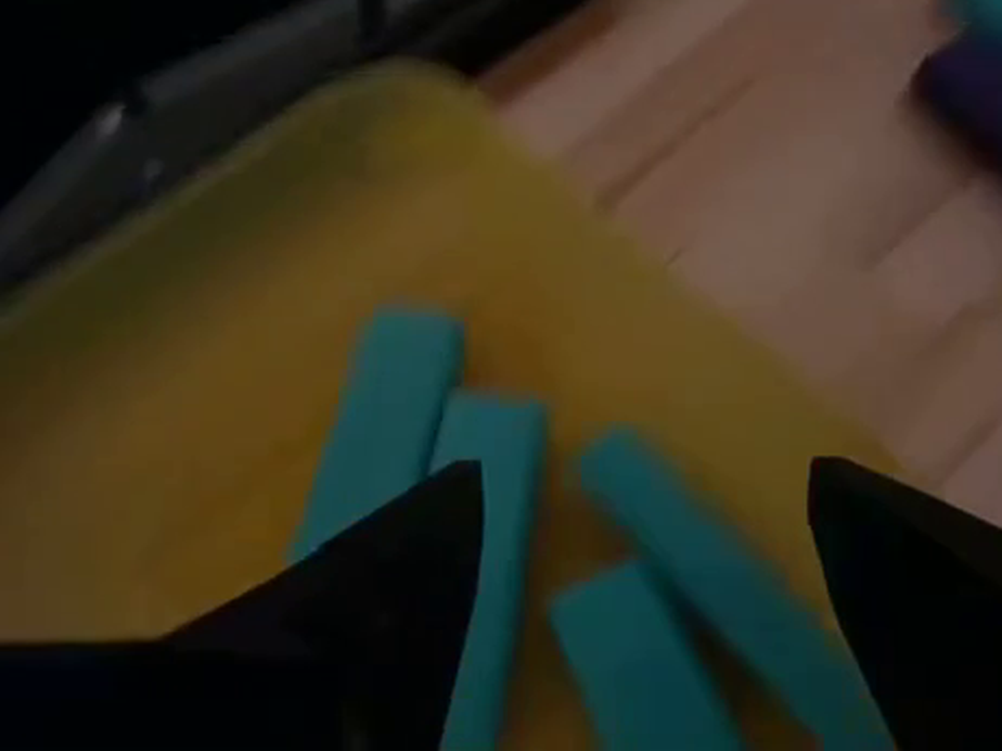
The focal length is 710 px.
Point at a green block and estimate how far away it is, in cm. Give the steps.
Position in the image: (410, 352)
Edges: (335, 427), (427, 457)
Size in the image = √((427 − 335)² + (457 − 427)²) = 97 px
Real size ≈ 2.2 cm
Depth = focal length × real size / size in the image = 710 × 2.2 / 97 = 16.1 cm
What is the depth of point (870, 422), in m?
0.17
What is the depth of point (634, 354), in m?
0.18
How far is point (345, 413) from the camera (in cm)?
15.7
